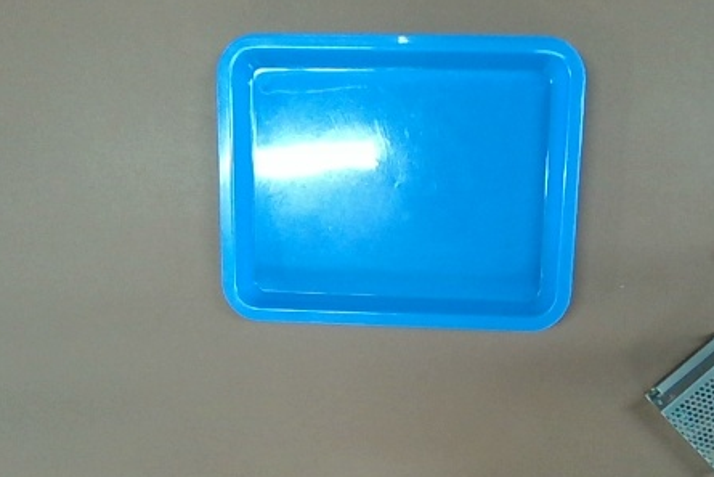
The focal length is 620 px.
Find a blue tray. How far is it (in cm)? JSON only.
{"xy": [398, 312], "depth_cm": 60.5}
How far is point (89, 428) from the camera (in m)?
0.665
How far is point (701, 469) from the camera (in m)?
0.637
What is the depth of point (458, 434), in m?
0.645
